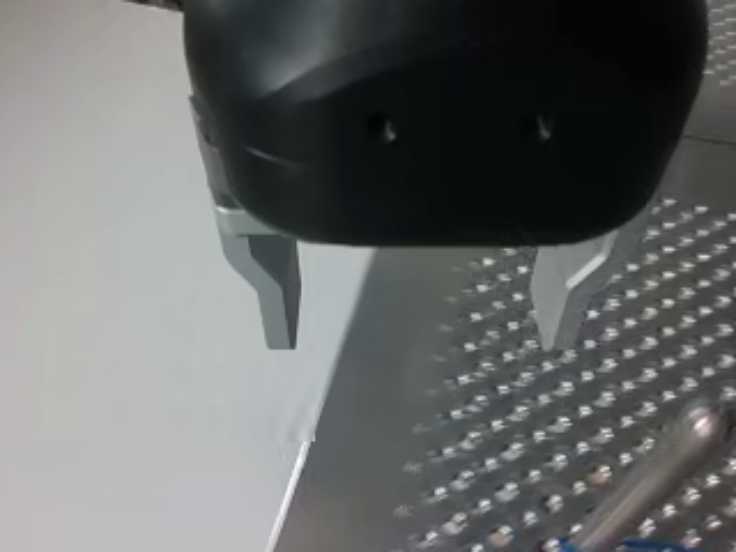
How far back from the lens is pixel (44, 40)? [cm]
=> 50.6
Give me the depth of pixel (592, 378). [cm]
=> 35.1
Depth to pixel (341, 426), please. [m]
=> 0.325
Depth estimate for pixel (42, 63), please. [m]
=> 0.489
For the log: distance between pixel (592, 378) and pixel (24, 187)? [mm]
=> 337
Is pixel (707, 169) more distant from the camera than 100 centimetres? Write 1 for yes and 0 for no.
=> 0
